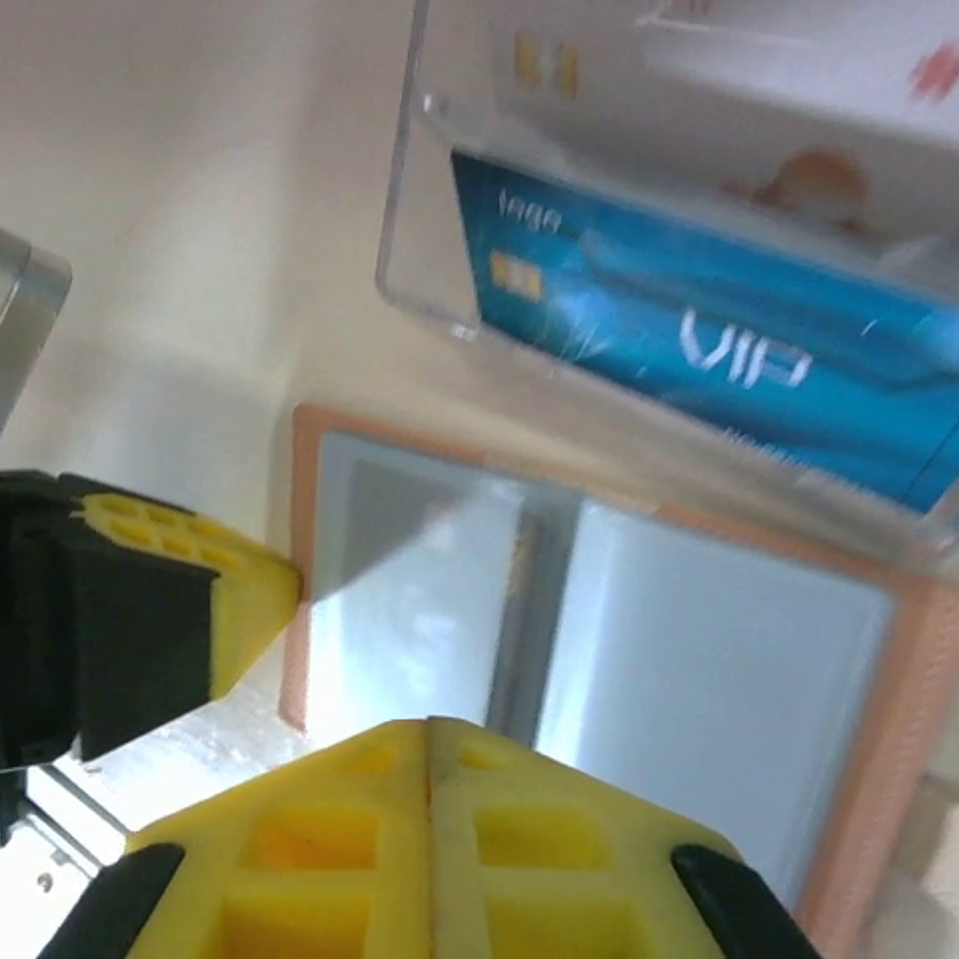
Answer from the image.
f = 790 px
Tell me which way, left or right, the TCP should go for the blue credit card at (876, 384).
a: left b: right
b
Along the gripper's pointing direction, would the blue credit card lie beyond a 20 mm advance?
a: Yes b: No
a
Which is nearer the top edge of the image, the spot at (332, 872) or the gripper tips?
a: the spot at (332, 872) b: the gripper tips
b
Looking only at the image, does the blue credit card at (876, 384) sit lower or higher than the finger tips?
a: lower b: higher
b
